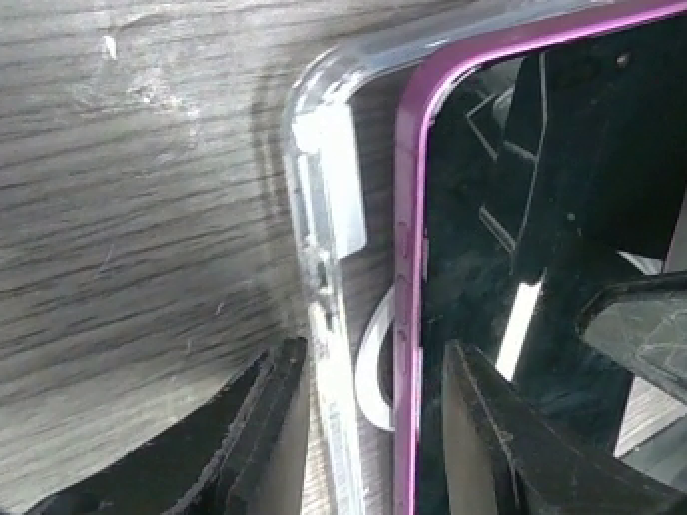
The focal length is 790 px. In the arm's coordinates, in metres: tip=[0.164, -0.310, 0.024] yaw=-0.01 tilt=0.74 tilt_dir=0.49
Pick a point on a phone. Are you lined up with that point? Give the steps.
Phone: at (558, 240)
Going straight down, the gripper lands at: (353, 345)
Offset right in the image ≈ 0.037 m
Offset up in the image ≈ 0.018 m
Image right, in the arm's axes = (cos(yaw), sin(yaw)) = (cos(-0.01), sin(-0.01)) = (1.000, -0.010)
Image up, in the arm's axes = (-sin(yaw), cos(yaw)) = (0.010, 1.000)
Move = offset right × image right + offset up × image up = 0.037 × (1.000, -0.010) + 0.018 × (0.010, 1.000) = (0.037, 0.018) m
Goal = tip + move = (0.164, -0.310) + (0.037, 0.018) = (0.201, -0.292) m
Length of the move = √(0.037² + 0.018²) = 0.041 m
Lined up (within 0.02 m)? 0.041 ≥ 0.02, so no
